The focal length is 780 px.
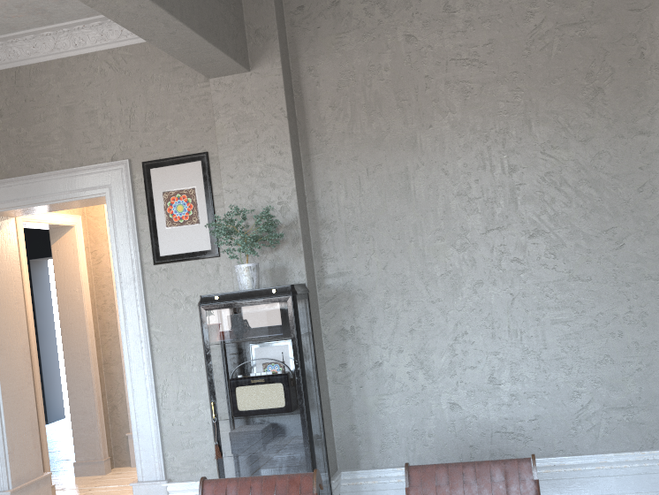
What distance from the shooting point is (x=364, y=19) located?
190 inches

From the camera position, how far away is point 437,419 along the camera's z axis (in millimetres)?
4682

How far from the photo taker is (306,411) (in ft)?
13.9

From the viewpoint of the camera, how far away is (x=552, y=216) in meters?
4.55

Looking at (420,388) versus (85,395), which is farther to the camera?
(85,395)

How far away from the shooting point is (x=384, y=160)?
188 inches

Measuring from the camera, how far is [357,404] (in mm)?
4796

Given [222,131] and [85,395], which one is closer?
[222,131]

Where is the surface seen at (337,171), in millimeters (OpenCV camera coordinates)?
(47, -466, 4844)

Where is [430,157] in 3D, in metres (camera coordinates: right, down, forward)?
(0.61, -0.54, 4.72)

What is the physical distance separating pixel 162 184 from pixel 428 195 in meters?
1.72

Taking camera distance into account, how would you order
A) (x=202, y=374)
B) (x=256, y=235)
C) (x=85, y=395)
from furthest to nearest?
(x=85, y=395) > (x=202, y=374) > (x=256, y=235)

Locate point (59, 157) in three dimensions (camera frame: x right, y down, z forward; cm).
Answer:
(-180, -60, 528)

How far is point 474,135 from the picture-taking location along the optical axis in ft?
15.3

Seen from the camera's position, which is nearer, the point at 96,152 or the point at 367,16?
the point at 367,16

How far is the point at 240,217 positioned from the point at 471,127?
1488 mm

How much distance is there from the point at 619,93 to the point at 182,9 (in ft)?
8.12

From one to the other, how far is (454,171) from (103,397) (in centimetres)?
412

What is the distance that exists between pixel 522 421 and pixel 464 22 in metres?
2.39

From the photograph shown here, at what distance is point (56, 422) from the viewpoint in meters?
10.6

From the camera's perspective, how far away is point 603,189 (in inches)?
177

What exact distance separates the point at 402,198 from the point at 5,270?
9.50 ft

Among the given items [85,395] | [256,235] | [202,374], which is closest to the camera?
[256,235]
